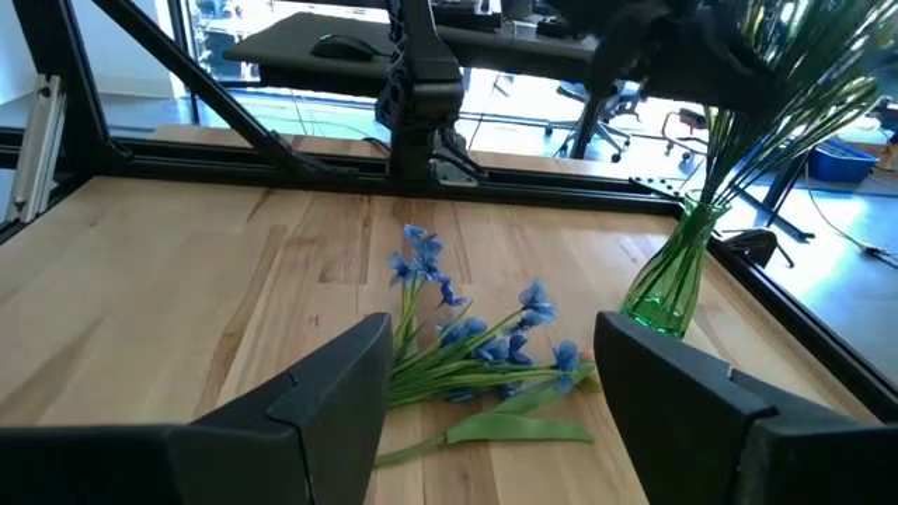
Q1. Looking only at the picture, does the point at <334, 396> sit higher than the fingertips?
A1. No.

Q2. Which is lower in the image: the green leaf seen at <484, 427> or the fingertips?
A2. In the image, the green leaf seen at <484, 427> appears lower than the fingertips.

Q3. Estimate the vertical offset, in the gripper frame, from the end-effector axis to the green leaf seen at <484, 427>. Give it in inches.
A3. About 6.0 in down.

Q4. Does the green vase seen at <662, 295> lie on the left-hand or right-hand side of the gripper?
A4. For the green vase seen at <662, 295>, it's right.

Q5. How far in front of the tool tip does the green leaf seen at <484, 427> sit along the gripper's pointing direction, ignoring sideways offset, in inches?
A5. Approximately 5.5 in.

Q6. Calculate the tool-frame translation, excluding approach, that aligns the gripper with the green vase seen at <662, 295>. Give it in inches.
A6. It's 6.6 in right and 4.6 in down.

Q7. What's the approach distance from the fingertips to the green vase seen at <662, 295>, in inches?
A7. Approximately 10.4 in.

